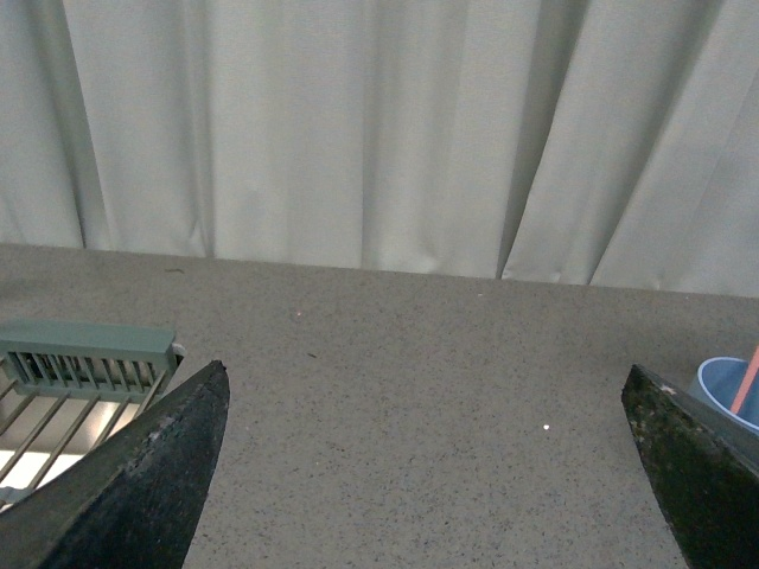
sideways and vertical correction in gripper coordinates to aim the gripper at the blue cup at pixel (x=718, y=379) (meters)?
Right: 0.272 m, down: 0.188 m.

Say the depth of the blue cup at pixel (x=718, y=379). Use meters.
~0.388 m.

